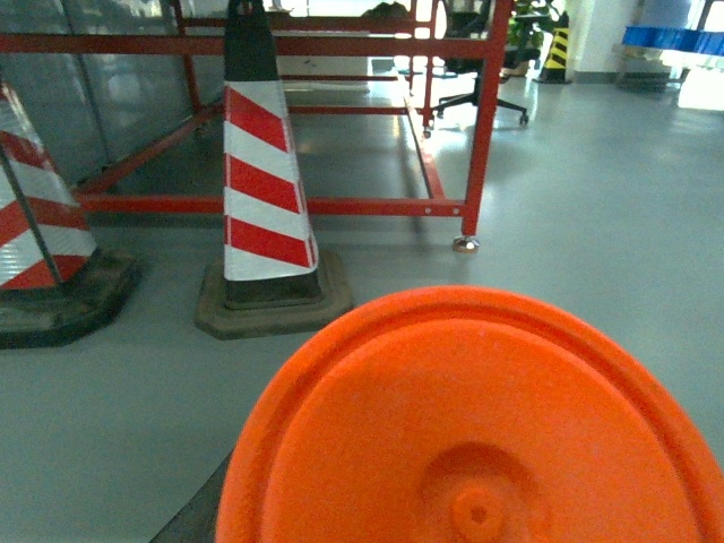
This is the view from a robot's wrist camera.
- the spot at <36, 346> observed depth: 98.8 centimetres
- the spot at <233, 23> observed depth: 86.4 centimetres
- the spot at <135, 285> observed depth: 120.7 centimetres
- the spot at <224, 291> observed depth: 113.2 centimetres
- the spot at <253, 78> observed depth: 88.2 centimetres
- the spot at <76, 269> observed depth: 106.5 centimetres
